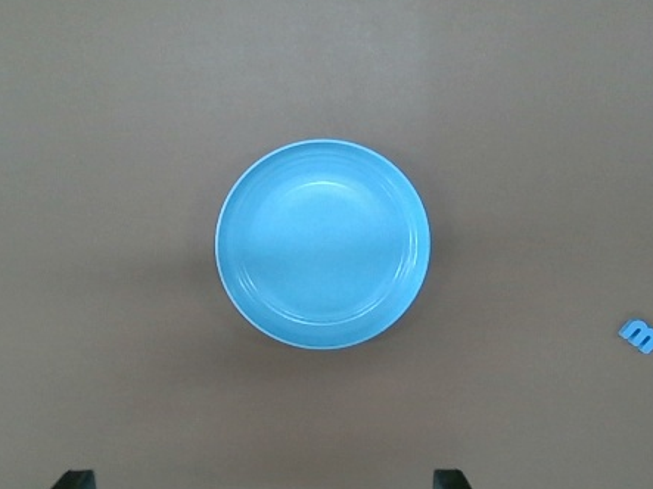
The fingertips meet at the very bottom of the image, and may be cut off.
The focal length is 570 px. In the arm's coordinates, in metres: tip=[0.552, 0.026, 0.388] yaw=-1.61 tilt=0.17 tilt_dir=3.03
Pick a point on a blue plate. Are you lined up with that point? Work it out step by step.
Blue plate: at (322, 245)
Going straight down, the gripper lands at: (295, 230)
Offset right in the picture: about 0.024 m
Offset up in the picture: about -0.015 m
Picture right, in the arm's axes = (cos(yaw), sin(yaw)) = (cos(-1.61), sin(-1.61)) = (-0.039, -0.999)
Picture up, in the arm's axes = (-sin(yaw), cos(yaw)) = (0.999, -0.039)
Move = offset right * picture right + offset up * picture up = 0.024 * (-0.039, -0.999) + (-0.015) * (0.999, -0.039) = (-0.016, -0.023) m
Goal = tip + move = (0.552, 0.026) + (-0.016, -0.023) = (0.536, 0.003) m
Distance to move = sqrt((-0.016)^2 + (-0.023)^2) = 0.028 m
Lined up (within 0.02 m)? 0.028 >= 0.02, so no
